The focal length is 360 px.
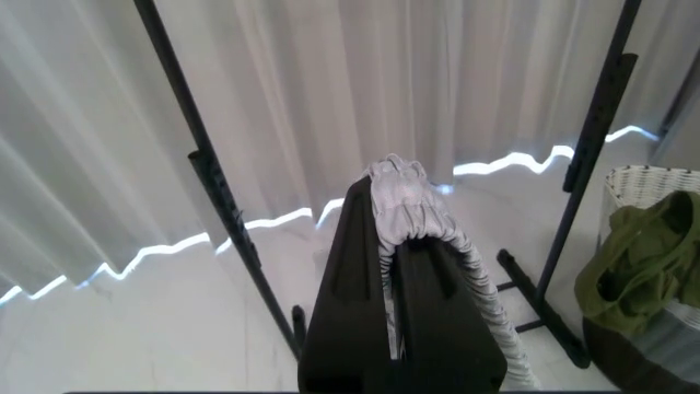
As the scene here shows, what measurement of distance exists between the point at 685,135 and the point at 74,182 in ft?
7.179

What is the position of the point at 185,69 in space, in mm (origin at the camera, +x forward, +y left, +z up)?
(1014, 473, 368)

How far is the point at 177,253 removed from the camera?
1.368 meters

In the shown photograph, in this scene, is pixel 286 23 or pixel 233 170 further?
pixel 233 170

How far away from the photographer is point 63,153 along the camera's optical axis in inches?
42.59

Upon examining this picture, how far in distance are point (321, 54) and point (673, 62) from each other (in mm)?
1437

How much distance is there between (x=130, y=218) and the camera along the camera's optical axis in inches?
50.02

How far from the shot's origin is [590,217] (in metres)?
1.305

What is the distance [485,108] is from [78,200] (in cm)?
147.0

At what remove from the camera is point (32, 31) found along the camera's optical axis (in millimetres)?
878

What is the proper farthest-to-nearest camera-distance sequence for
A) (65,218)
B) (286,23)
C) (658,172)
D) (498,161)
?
(498,161) → (65,218) → (286,23) → (658,172)

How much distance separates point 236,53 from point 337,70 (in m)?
0.308

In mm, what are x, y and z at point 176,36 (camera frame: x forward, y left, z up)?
(963, 474, 441)

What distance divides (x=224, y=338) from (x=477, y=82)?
1.212 metres

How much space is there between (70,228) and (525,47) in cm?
171.2

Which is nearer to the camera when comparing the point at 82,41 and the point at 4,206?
the point at 82,41

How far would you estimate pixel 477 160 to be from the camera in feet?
4.945

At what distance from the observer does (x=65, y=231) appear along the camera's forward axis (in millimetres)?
1215

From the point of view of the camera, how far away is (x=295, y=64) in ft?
3.581

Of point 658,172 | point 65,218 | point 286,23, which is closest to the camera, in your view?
point 658,172

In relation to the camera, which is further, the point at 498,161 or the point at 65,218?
the point at 498,161

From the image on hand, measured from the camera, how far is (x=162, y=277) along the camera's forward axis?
1.292 meters

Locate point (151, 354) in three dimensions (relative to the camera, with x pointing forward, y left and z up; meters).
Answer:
(1.073, 0.607, -0.478)
